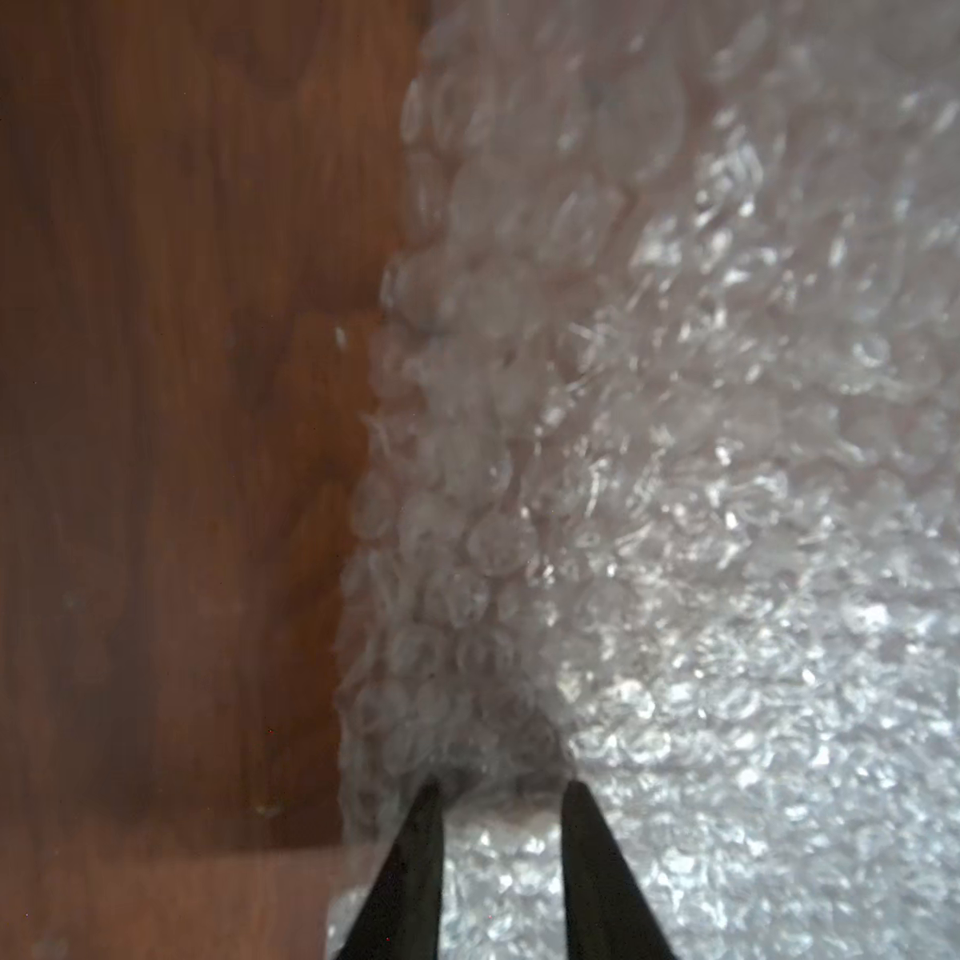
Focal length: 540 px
Where is the bubble wrap at pixel (x=822, y=518) left-right relative to the gripper fingers, and how far?
Options: right by 4.9cm | left by 4.9cm
right by 4.9cm
As seen by the hand camera, should the hand move up or down to line up on the bubble wrap at pixel (x=822, y=518)?
Options: up | down
up
How far forward along the tool axis does the bubble wrap at pixel (x=822, y=518) sit relative to the gripper's fingertips?
1.1cm
